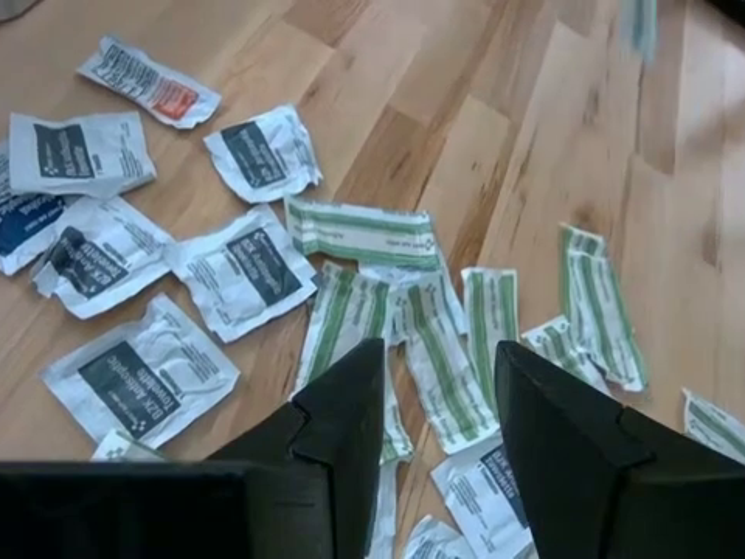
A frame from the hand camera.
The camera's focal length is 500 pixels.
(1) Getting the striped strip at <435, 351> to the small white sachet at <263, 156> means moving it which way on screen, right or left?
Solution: left
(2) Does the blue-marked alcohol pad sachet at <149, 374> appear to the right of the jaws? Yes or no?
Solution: no
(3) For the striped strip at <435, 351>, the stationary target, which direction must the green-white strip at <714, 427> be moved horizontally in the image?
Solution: left
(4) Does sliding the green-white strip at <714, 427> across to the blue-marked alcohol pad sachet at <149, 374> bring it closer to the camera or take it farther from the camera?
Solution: closer
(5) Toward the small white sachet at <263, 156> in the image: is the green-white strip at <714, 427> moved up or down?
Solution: up
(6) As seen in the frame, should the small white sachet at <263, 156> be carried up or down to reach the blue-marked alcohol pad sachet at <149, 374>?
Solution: down
